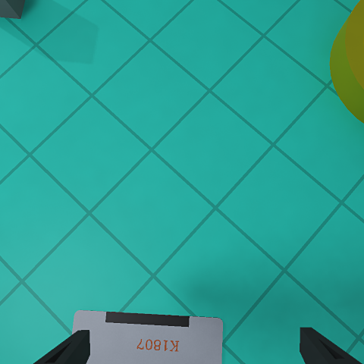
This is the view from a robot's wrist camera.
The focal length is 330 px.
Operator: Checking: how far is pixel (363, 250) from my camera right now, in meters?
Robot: 0.190 m
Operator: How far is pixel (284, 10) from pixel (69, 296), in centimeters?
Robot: 23.3 cm
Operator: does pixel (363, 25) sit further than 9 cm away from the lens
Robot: Yes
